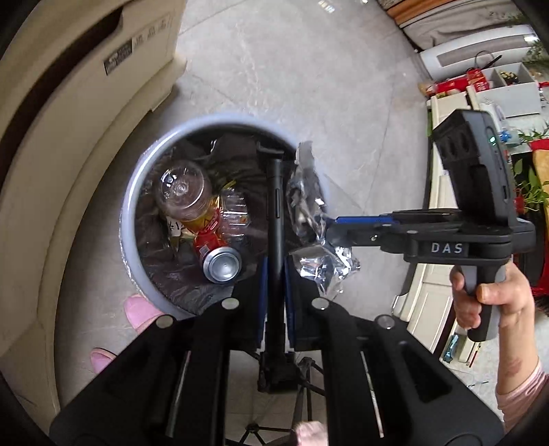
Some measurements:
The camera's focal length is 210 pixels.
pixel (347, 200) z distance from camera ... 0.637 m
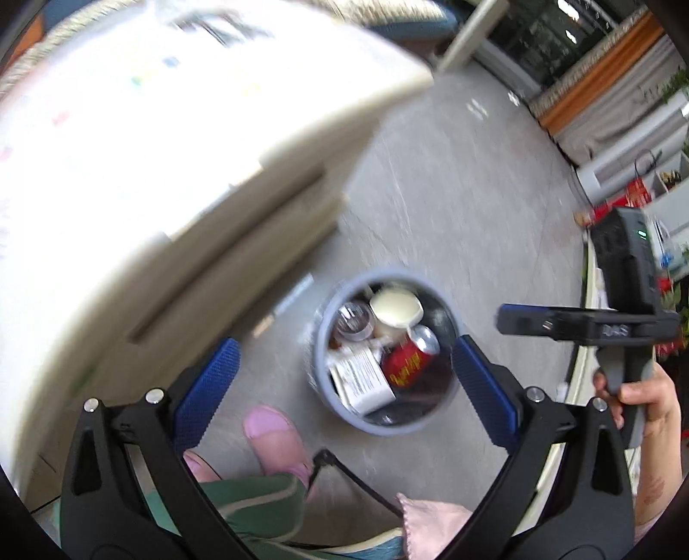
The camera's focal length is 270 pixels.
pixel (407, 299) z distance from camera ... 0.409 m
